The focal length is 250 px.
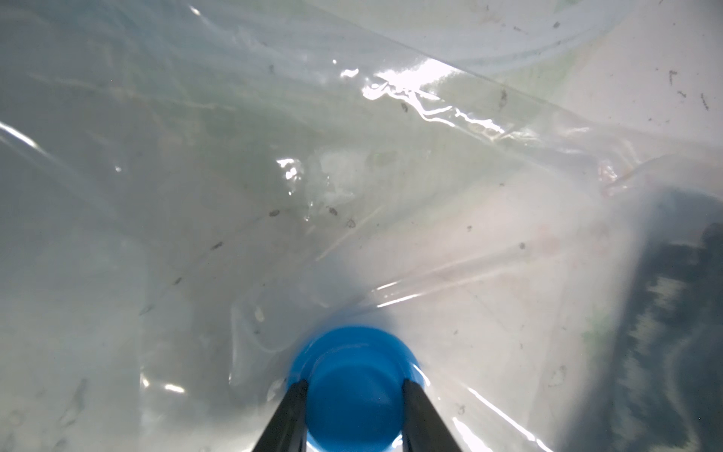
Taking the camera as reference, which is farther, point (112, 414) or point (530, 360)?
point (530, 360)

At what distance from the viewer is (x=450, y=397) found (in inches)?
4.60

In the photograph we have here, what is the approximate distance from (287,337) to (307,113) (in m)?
0.078

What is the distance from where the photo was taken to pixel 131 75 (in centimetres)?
7.7

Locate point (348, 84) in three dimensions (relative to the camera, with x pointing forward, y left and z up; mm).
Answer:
(91, 3, 50)

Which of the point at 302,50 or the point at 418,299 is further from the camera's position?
the point at 418,299

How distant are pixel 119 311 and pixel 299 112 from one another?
8.6 cm

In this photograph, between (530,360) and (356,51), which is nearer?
(356,51)

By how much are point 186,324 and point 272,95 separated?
8.0 cm

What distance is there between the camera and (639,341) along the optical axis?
0.143 meters

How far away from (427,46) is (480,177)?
0.053 metres

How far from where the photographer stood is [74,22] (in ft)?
0.238

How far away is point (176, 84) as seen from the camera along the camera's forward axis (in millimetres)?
80

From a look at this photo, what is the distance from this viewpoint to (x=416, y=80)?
0.097 m

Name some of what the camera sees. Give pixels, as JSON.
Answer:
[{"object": "blue valve cap", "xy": [354, 351]}]

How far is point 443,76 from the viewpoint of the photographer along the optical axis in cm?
9.9

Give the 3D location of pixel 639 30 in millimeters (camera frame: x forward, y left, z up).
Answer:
(118, -132, 88)

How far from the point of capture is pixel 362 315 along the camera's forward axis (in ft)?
0.336
